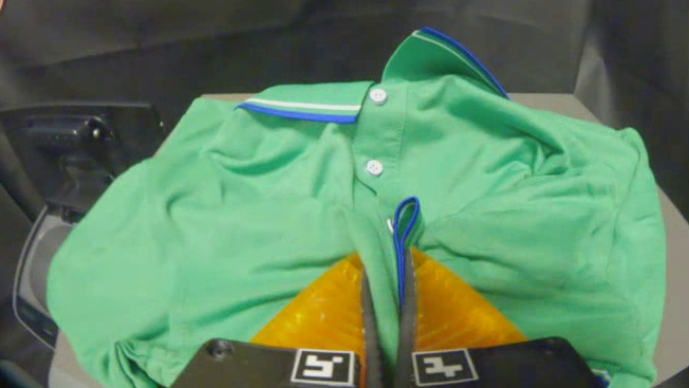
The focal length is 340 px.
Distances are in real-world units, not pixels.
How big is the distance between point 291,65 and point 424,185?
52.4 centimetres

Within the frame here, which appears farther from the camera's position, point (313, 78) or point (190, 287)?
point (313, 78)

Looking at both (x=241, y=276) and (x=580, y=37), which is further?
(x=580, y=37)

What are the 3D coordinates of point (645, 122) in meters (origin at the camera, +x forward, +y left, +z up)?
(0.377, -0.480, 0.102)

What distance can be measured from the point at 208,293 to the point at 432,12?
0.626 metres

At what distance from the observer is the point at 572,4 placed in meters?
0.440

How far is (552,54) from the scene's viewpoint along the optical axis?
537 mm

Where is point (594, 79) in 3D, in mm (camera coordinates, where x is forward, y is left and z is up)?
(470, -461, 220)

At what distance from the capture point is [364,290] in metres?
0.124

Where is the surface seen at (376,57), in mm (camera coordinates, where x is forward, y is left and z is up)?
(612, -59, 302)

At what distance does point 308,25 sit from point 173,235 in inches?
20.82

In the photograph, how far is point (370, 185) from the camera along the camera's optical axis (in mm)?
199

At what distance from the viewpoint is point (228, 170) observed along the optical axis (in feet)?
0.721

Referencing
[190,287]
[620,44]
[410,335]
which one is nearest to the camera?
[410,335]

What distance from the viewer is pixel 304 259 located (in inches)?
6.36

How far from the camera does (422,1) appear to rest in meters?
0.515

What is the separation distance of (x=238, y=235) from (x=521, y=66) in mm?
657

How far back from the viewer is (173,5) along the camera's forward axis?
48.1 centimetres

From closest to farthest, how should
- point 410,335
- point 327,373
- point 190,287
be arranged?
1. point 327,373
2. point 410,335
3. point 190,287

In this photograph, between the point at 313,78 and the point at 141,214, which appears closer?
the point at 141,214

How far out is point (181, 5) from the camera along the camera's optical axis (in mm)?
484

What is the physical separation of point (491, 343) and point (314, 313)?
0.057 m

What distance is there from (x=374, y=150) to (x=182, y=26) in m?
0.558
